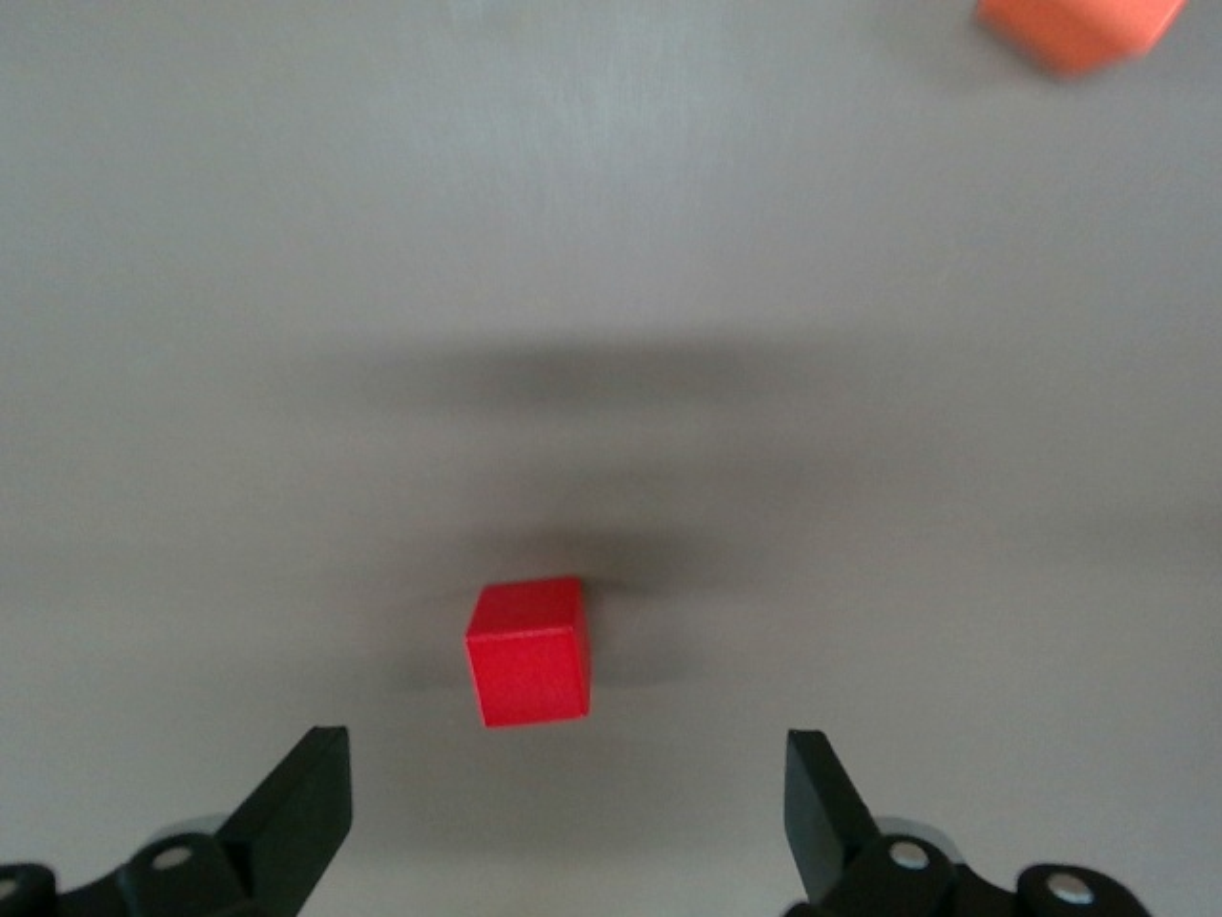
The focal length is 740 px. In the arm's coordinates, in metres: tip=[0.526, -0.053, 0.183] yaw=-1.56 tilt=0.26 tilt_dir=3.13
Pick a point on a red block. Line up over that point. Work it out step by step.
Red block: at (527, 640)
Spot straight below the gripper: (596, 459)
Error right in the picture ~ -0.030 m
Error up in the picture ~ -0.064 m
Picture right, in the arm's axes = (cos(yaw), sin(yaw)) = (cos(-1.56), sin(-1.56)) = (0.011, -1.000)
Picture up, in the arm's axes = (-sin(yaw), cos(yaw)) = (1.000, 0.011)
Move = error right * picture right + error up * picture up = -0.030 * (0.011, -1.000) + (-0.064) * (1.000, 0.011) = (-0.064, 0.029) m
Target = tip + move = (0.526, -0.053) + (-0.064, 0.029) = (0.462, -0.024) m
Length of the move = sqrt((-0.064)**2 + 0.029**2) = 0.070 m
Already lined up (within 0.02 m)? 0.070 >= 0.02, so no
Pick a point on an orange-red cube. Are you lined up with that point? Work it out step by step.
Orange-red cube: at (1075, 37)
Spot straight below the gripper: (596, 459)
Error right in the picture ~ 0.175 m
Error up in the picture ~ 0.166 m
Picture right, in the arm's axes = (cos(yaw), sin(yaw)) = (cos(-1.56), sin(-1.56)) = (0.011, -1.000)
Picture up, in the arm's axes = (-sin(yaw), cos(yaw)) = (1.000, 0.011)
Move = error right * picture right + error up * picture up = 0.175 * (0.011, -1.000) + 0.166 * (1.000, 0.011) = (0.168, -0.173) m
Target = tip + move = (0.526, -0.053) + (0.168, -0.173) = (0.694, -0.226) m
Length of the move = sqrt(0.168**2 + (-0.173)**2) = 0.241 m
Lined up (within 0.02 m)? 0.241 >= 0.02, so no
